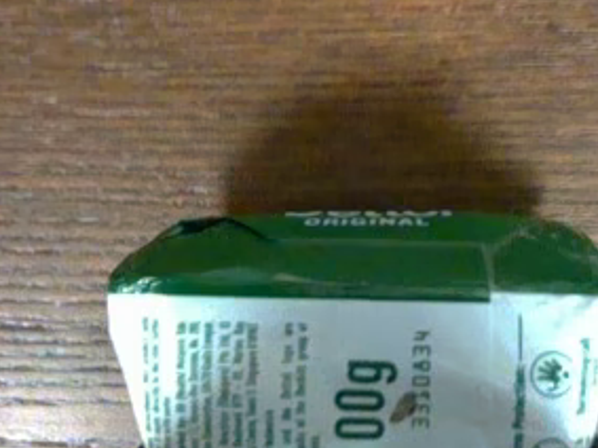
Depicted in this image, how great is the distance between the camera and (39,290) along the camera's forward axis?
0.354 ft

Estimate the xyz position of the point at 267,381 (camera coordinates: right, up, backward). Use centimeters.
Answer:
(-0.3, -1.6, -7.0)

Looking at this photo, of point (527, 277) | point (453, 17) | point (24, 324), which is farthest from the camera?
point (24, 324)

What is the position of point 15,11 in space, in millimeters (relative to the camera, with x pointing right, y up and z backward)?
(-39, 29, -99)

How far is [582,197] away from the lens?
0.091 metres

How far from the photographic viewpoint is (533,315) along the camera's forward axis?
0.214ft

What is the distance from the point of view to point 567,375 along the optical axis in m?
0.066

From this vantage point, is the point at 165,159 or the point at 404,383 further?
the point at 165,159

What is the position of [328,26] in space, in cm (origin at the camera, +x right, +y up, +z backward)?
(0.4, 2.7, -9.2)

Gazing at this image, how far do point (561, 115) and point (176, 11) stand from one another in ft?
0.177

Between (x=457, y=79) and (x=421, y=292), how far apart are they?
3.7 cm

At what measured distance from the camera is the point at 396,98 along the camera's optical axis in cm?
9.3

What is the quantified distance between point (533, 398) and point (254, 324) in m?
0.029

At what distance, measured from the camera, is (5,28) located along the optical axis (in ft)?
0.327

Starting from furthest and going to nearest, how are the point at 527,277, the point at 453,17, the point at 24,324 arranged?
the point at 24,324 → the point at 453,17 → the point at 527,277

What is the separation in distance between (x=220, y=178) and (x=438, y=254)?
4.0cm

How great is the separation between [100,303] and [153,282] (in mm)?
39

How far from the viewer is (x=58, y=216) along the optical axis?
0.105 meters

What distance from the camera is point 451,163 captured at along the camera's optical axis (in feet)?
0.306

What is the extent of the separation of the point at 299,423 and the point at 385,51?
50mm

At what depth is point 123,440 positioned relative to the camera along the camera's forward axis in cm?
11.1

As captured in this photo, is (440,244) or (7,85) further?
(7,85)

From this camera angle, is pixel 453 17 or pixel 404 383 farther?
pixel 453 17
